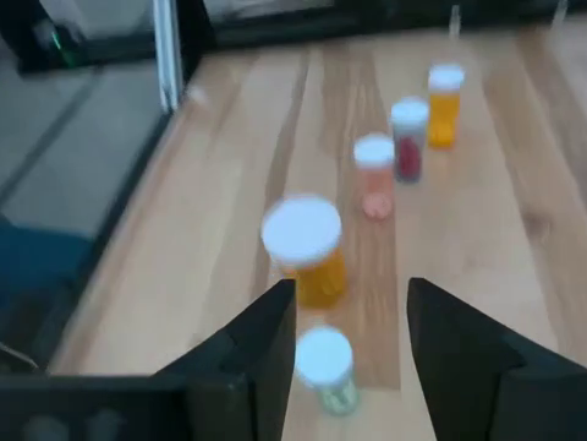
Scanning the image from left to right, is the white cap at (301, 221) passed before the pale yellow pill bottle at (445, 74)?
Yes.
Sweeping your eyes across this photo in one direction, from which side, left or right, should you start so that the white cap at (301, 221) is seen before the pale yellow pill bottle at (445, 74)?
Left.
